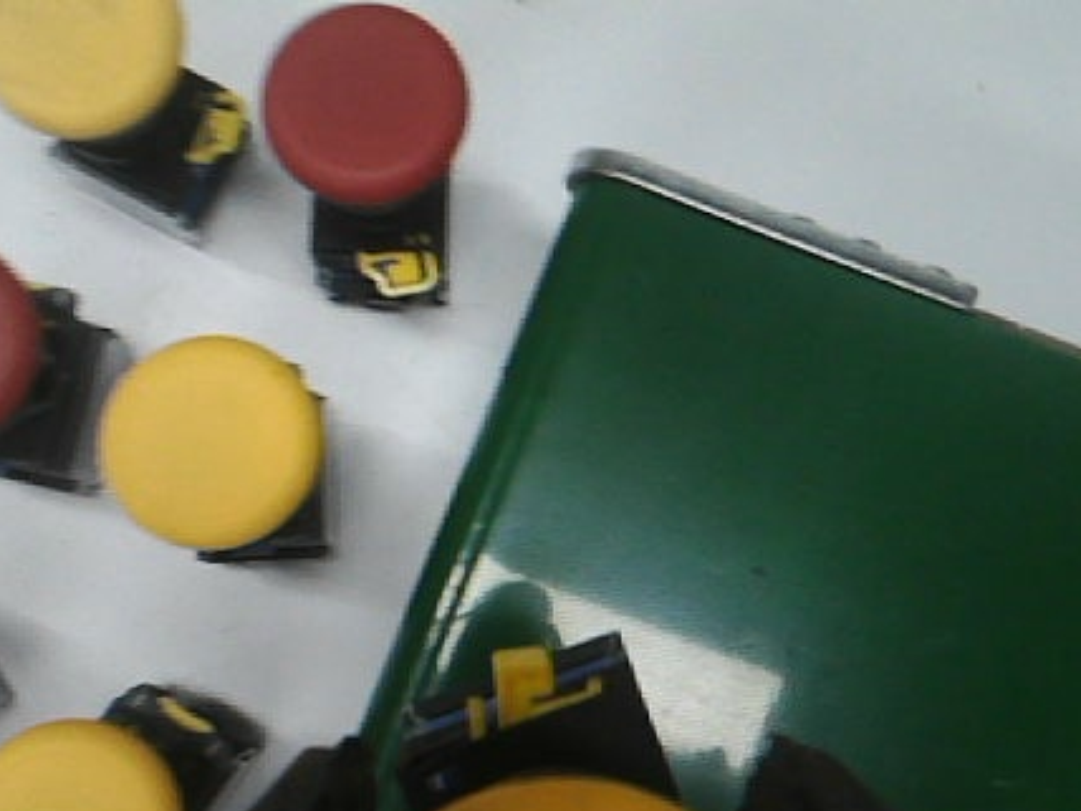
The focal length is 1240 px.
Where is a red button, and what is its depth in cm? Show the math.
Position in the image: (367, 99)
Endpoints: (263, 106), (465, 106)
Size in pixels = 465 - 263 = 202 px
Physical size ≈ 3.6 cm
Distance = focal length · physical size / size in pixels = 1240 · 3.6 / 202 = 22.1 cm
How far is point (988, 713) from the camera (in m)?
0.233
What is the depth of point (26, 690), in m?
0.290
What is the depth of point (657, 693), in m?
0.229
